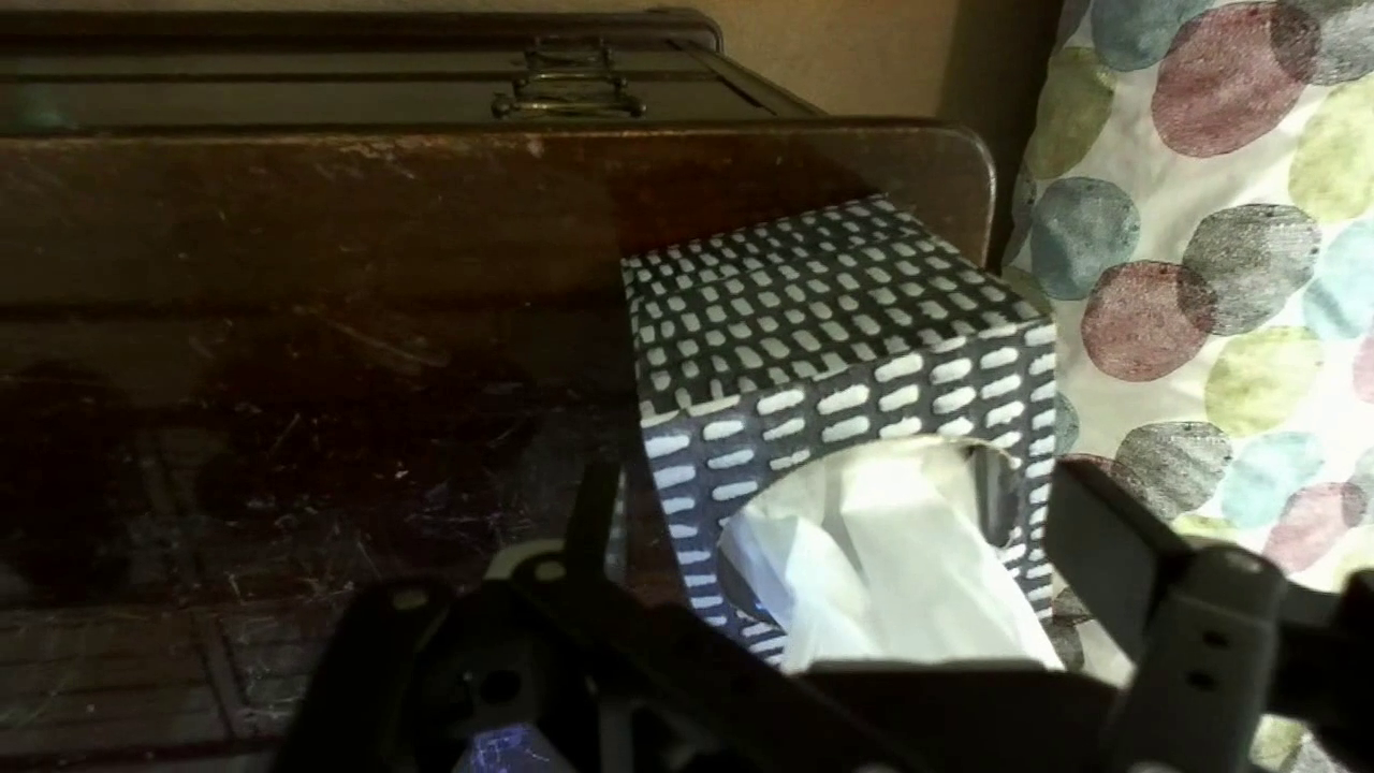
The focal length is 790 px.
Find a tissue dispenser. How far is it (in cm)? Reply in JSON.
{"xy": [832, 339], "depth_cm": 21.3}
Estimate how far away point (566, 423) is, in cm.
35.6
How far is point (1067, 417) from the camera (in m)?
0.98
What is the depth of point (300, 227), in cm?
29.7
